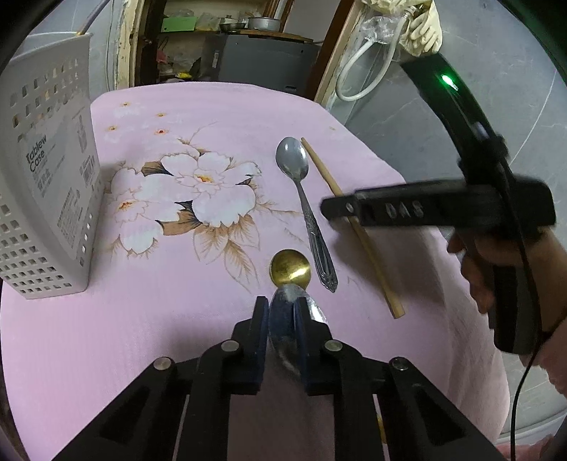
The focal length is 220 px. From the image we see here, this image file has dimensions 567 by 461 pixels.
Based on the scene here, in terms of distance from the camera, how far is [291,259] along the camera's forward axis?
143 millimetres

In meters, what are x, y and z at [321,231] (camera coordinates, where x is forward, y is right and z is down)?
(0.176, 0.030, 0.001)

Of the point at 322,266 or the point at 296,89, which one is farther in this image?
the point at 296,89

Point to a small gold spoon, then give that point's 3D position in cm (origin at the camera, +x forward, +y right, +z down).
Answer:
(290, 268), at (13.9, 0.5, 2.4)

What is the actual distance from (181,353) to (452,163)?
2.321 feet

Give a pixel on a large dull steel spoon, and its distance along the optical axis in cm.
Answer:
(286,294), 11.9 cm

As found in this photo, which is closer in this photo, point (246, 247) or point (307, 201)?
point (246, 247)

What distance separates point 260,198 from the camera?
180 millimetres

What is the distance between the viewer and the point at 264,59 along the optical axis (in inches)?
31.99

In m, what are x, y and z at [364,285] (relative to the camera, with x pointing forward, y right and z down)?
(0.154, 0.061, 0.040)

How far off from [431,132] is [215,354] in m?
0.736

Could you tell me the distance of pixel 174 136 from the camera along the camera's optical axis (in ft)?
0.678

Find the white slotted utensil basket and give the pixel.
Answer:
[44, 178]

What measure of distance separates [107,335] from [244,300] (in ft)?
0.283

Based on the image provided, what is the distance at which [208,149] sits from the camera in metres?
0.207

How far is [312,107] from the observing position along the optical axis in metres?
0.395

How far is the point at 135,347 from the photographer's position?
8.5cm

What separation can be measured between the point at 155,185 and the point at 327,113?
379 mm

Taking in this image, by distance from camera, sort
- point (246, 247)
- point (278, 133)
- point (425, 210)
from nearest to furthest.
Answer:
1. point (425, 210)
2. point (246, 247)
3. point (278, 133)

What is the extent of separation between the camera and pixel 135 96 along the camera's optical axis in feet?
0.781
